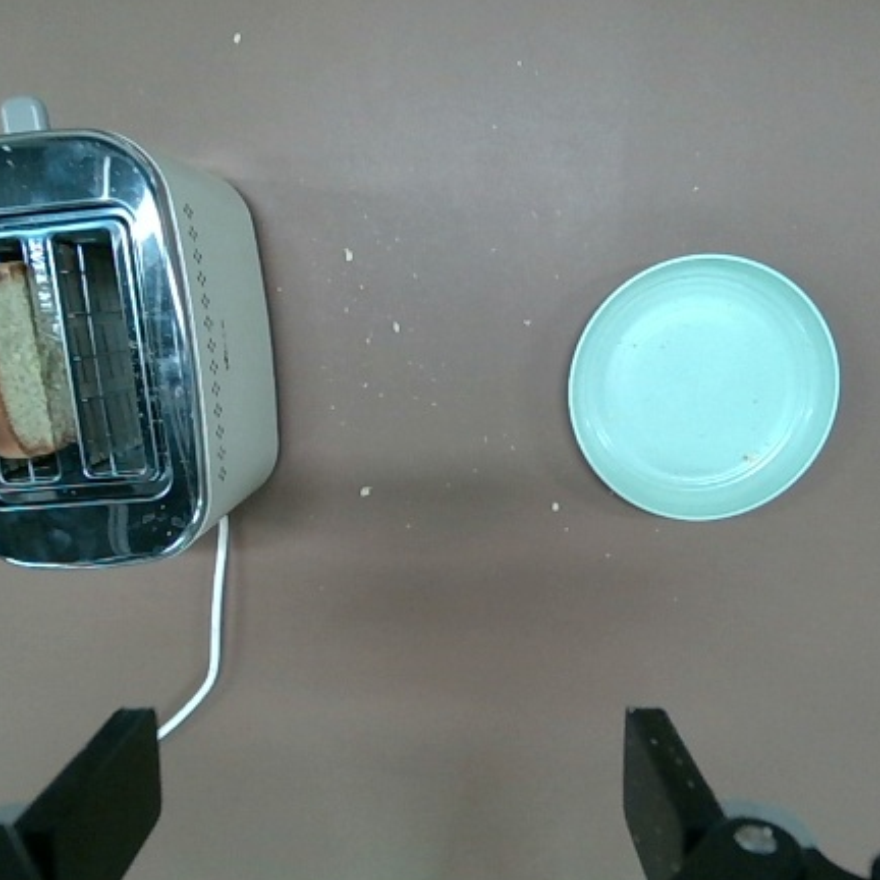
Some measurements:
Q: Should someone behind the camera, looking the same way, grab the bread at (15, 381) with their left or right hand if they want to reach across their body? Format: JSON
A: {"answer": "right"}
Q: Answer true or false: in the wrist camera view, the gripper is to the right of the bread at (15, 381). Format: JSON
A: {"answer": "true"}
